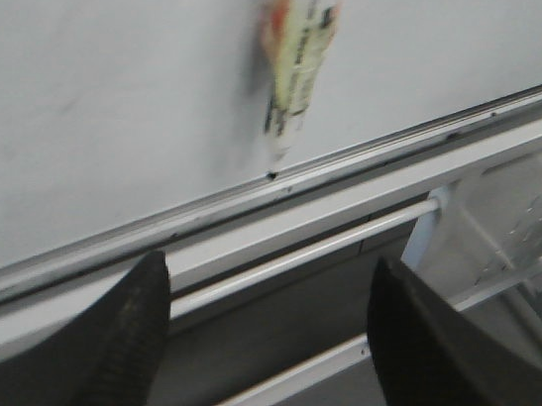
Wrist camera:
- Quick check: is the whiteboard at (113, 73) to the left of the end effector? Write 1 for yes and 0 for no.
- 1
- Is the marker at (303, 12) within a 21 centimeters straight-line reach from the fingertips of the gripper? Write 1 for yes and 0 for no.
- 1
